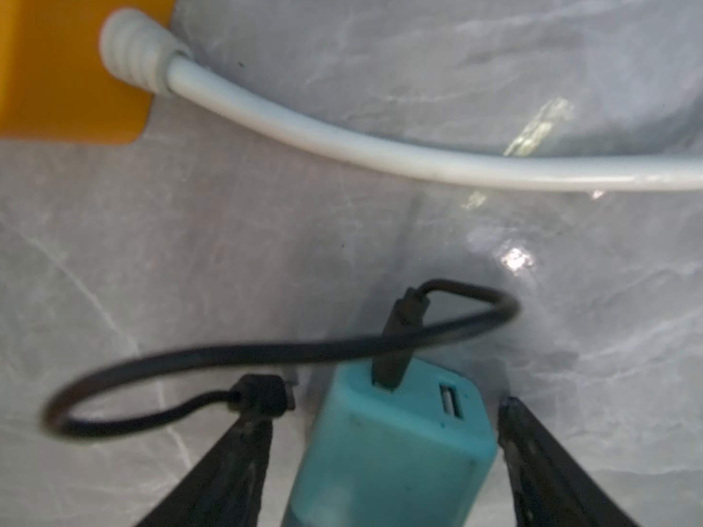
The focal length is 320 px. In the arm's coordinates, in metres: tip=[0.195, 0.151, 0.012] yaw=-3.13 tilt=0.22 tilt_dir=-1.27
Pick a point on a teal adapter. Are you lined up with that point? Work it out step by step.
Teal adapter: pixel (401, 451)
Spot straight below the gripper: (387, 416)
Offset right in the image ≈ 0.004 m
Offset up in the image ≈ 0.012 m (as if seen from straight overhead; perspective puts the point's pixel below the landing spot)
Image right, in the arm's axes = (cos(yaw), sin(yaw)) = (cos(-3.13), sin(-3.13)) = (-1.000, -0.012)
Image up, in the arm's axes = (-sin(yaw), cos(yaw)) = (0.012, -1.000)
Move = offset right · image right + offset up · image up = 0.004 · (-1.000, -0.012) + 0.012 · (0.012, -1.000) = (-0.004, -0.012) m
Goal = tip + move = (0.195, 0.151) + (-0.004, -0.012) = (0.191, 0.139) m
Length of the move = √((-0.004)² + (-0.012)²) = 0.013 m
Lined up (within 0.02 m)? 0.013 < 0.02, so yes
